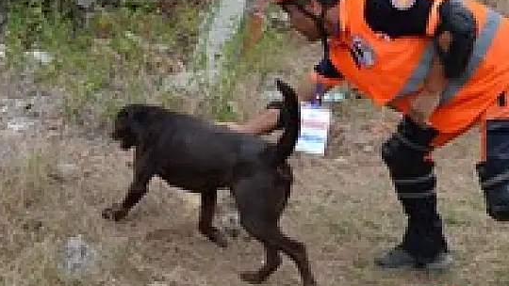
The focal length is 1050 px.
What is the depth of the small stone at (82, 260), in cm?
421.9
